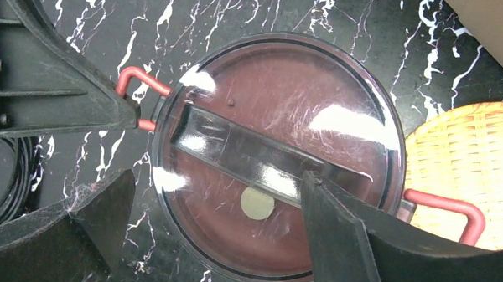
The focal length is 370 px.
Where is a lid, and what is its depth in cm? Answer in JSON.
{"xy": [276, 111], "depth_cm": 20.7}
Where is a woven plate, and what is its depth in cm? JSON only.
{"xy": [498, 153], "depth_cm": 30.7}
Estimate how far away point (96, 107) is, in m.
0.220
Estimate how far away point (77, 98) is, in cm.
21.6
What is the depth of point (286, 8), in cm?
39.8
